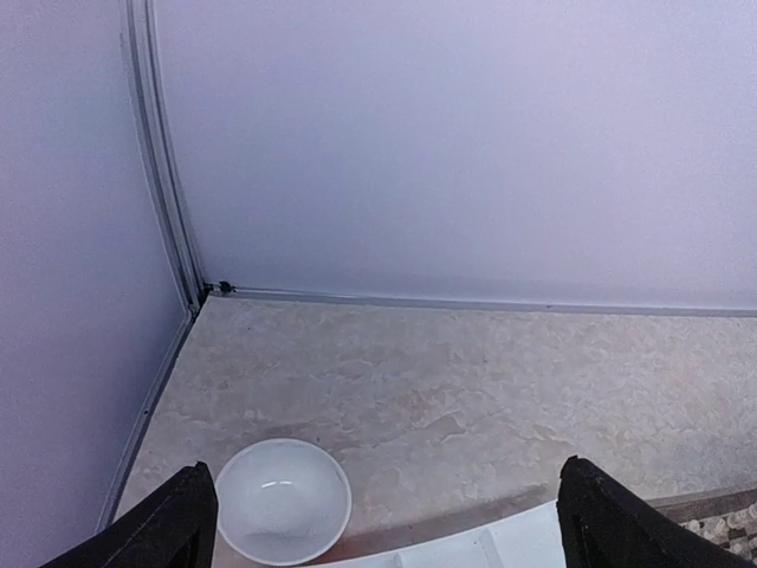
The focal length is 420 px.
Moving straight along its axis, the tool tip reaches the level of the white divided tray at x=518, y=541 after 12.3 cm.
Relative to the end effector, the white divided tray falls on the right.
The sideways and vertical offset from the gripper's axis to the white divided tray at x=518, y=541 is 12.9 cm right and 27.1 cm down.
